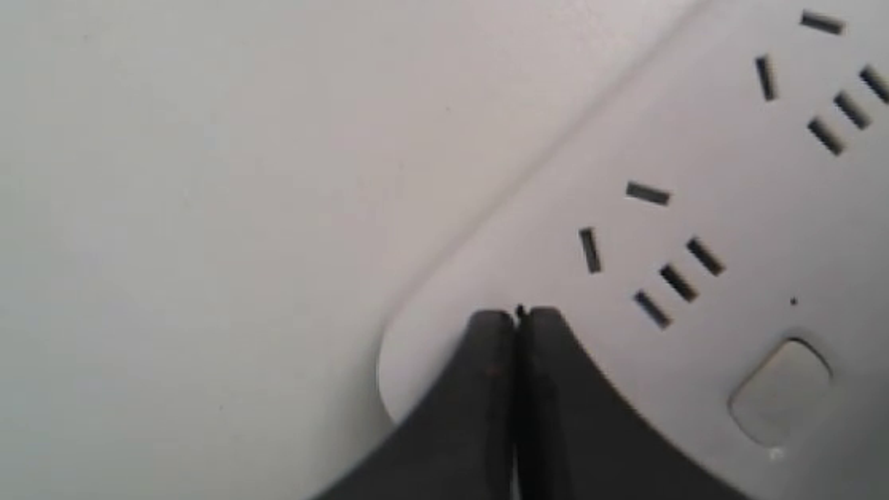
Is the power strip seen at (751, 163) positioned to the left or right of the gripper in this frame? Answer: Right, as far as I can tell.
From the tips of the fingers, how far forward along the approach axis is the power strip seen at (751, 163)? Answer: The power strip seen at (751, 163): 2.4cm.
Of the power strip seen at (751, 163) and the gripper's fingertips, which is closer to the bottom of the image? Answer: The gripper's fingertips are nearer the bottom of the image than the power strip seen at (751, 163).
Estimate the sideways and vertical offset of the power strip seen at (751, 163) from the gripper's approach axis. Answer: Move 3.9cm to the right and 3.0cm up.
